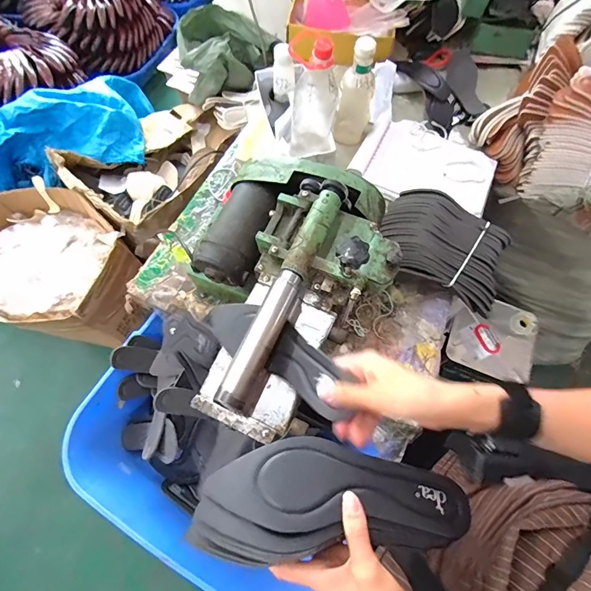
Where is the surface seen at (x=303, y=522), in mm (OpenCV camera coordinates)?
(7, 192, 314)

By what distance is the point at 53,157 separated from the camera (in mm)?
1100

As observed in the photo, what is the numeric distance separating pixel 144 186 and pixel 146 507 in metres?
0.947

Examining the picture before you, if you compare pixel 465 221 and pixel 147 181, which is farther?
pixel 147 181

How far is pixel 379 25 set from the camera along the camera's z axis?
0.922 m

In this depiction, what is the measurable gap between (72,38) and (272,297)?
5.800 ft

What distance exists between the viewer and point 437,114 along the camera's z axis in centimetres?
90.7

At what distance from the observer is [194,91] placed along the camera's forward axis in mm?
1323

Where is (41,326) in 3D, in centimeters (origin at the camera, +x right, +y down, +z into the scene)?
(-72.8, 8.8, 106.6)

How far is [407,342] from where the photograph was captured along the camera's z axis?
70.5cm

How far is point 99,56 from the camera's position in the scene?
1623 millimetres

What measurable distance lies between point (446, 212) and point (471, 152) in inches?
9.23

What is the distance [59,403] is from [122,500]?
79.1 centimetres

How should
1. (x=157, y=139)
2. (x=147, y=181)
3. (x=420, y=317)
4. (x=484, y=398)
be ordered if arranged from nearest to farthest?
(x=484, y=398) < (x=420, y=317) < (x=147, y=181) < (x=157, y=139)

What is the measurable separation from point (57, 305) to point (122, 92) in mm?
891

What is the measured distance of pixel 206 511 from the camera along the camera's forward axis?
1.034 ft

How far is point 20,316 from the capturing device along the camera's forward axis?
103.0 cm

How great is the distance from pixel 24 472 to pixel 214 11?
61.72 inches

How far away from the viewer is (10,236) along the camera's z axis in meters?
1.131

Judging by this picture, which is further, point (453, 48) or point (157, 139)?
point (157, 139)

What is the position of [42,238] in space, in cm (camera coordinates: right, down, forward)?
(-78.4, -17.6, 115.2)

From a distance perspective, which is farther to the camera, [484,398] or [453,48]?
[453,48]

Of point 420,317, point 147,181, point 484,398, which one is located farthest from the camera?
point 147,181
